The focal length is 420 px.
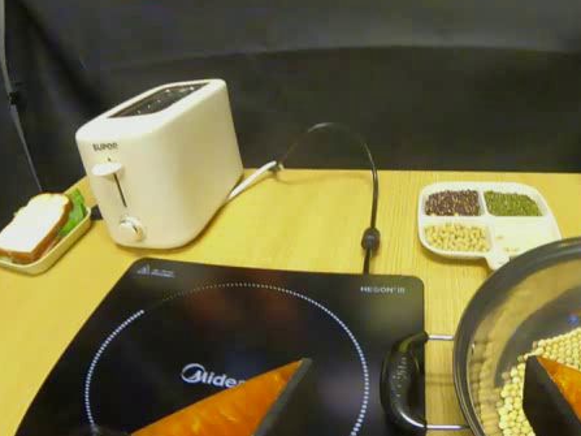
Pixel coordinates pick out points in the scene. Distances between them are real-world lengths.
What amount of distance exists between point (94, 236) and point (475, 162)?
59.9 cm

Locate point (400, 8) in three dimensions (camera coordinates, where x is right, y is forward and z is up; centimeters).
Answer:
(14.5, 53.8, 36.0)

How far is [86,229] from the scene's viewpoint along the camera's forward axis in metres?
0.522

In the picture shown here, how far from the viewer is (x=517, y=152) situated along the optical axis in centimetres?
60.1

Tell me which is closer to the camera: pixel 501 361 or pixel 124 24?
pixel 501 361

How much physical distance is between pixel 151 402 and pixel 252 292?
0.433 feet

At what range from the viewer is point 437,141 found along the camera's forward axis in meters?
0.627

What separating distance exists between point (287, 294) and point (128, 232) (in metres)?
0.229

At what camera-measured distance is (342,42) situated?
23.08 inches

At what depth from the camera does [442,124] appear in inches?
24.02

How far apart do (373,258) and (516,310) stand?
6.83 inches

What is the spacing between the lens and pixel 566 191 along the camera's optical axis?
1.478 feet

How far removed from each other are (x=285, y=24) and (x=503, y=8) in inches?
13.50

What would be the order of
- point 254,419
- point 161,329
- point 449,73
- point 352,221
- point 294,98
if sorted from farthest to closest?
1. point 294,98
2. point 449,73
3. point 352,221
4. point 161,329
5. point 254,419

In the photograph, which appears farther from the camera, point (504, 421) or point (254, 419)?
point (504, 421)

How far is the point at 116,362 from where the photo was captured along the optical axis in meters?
0.270

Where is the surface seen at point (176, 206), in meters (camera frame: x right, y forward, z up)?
(-0.128, 0.447, 0.013)

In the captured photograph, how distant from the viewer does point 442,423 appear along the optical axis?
22.7cm

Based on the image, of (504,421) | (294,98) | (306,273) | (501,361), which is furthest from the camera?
(294,98)

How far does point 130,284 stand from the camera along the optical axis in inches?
13.82

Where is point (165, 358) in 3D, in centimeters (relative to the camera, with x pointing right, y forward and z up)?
(-9.6, 27.2, -11.0)

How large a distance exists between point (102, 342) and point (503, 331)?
0.298 m
